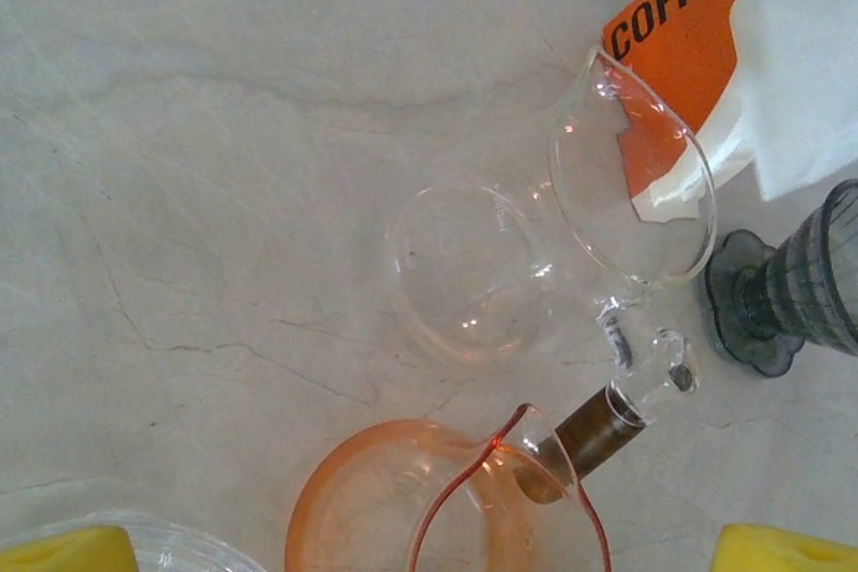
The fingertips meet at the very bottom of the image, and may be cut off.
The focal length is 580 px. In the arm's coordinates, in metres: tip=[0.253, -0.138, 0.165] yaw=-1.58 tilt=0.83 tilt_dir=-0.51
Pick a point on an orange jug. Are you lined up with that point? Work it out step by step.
Orange jug: pixel (442, 559)
Where the gripper would land if lowered vertically: (240, 518)
Gap right in the picture ≈ 0.087 m
Gap up in the picture ≈ -0.019 m
Picture right, in the arm's axes = (cos(yaw), sin(yaw)) = (cos(-1.58), sin(-1.58)) = (-0.009, -1.000)
Picture up, in the arm's axes = (-sin(yaw), cos(yaw)) = (1.000, -0.009)
Move = gap right × picture right + gap up × picture up = 0.087 × (-0.009, -1.000) + (-0.019) × (1.000, -0.009) = (-0.020, -0.087) m
Goal = tip + move = (0.253, -0.138) + (-0.020, -0.087) = (0.233, -0.225) m
Distance to move = √((-0.020)² + (-0.087)²) = 0.089 m
Lined up (within 0.02 m)? 0.089 ≥ 0.02, so no
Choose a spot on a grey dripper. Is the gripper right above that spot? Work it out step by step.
Grey dripper: pixel (822, 277)
Where the gripper would land if lowered vertically: (240, 518)
Gap right in the picture ≈ 0.260 m
Gap up in the picture ≈ 0.112 m
Picture right, in the arm's axes = (cos(yaw), sin(yaw)) = (cos(-1.58), sin(-1.58)) = (-0.009, -1.000)
Picture up, in the arm's axes = (-sin(yaw), cos(yaw)) = (1.000, -0.009)
Move = gap right × picture right + gap up × picture up = 0.260 × (-0.009, -1.000) + 0.112 × (1.000, -0.009) = (0.110, -0.261) m
Goal = tip + move = (0.253, -0.138) + (0.110, -0.261) = (0.363, -0.399) m
Distance to move = √(0.110² + (-0.261)²) = 0.283 m
Lined up (within 0.02 m)? 0.283 ≥ 0.02, so no
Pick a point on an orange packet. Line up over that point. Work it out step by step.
Orange packet: pixel (676, 38)
Where the gripper would land if lowered vertically: (240, 518)
Gap right in the picture ≈ 0.200 m
Gap up in the picture ≈ 0.247 m
Picture right, in the arm's axes = (cos(yaw), sin(yaw)) = (cos(-1.58), sin(-1.58)) = (-0.009, -1.000)
Picture up, in the arm's axes = (-sin(yaw), cos(yaw)) = (1.000, -0.009)
Move = gap right × picture right + gap up × picture up = 0.200 × (-0.009, -1.000) + 0.247 × (1.000, -0.009) = (0.245, -0.202) m
Goal = tip + move = (0.253, -0.138) + (0.245, -0.202) = (0.498, -0.340) m
Distance to move = √(0.245² + (-0.202)²) = 0.318 m
Lined up already (within 0.02 m)? 0.318 ≥ 0.02, so no
